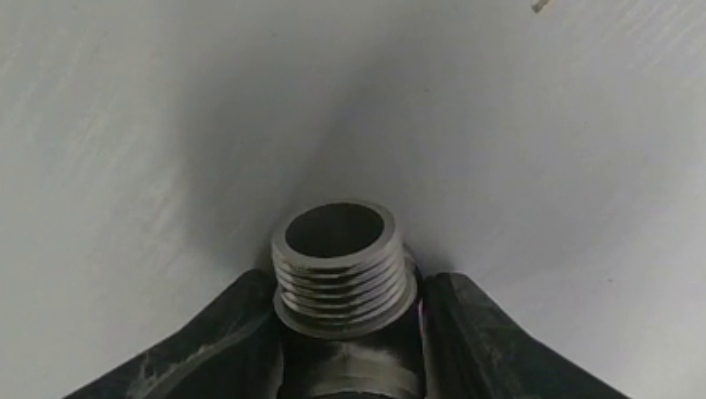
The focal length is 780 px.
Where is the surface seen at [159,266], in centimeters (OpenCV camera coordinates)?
(-3.6, 1.2, 14.6)

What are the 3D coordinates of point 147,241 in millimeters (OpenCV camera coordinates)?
(-38, 8, 143)

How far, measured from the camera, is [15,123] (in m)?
0.13

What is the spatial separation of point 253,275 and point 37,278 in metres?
0.04

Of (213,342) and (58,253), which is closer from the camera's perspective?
(213,342)

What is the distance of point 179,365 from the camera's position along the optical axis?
0.307 ft

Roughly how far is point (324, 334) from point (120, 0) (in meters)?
0.06

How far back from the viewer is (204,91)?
129 mm

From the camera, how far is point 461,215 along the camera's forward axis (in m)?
0.14

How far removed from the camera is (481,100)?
0.13 metres

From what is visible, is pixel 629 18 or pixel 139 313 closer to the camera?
pixel 629 18

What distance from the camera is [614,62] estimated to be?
5.01 inches

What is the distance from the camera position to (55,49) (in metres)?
0.12

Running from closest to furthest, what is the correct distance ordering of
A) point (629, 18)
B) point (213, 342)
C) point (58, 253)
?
point (213, 342) < point (629, 18) < point (58, 253)

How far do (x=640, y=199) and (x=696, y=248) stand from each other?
1.7cm

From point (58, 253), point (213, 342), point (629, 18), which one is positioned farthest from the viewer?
point (58, 253)

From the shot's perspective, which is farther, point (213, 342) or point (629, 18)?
point (629, 18)

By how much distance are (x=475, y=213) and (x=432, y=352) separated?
0.095 feet

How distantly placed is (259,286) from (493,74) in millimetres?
52

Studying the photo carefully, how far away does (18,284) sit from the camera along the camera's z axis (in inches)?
5.81

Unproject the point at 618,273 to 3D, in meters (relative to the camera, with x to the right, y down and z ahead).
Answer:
(0.051, 0.014, 0.149)

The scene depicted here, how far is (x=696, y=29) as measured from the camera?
125 millimetres

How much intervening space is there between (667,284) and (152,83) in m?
0.10
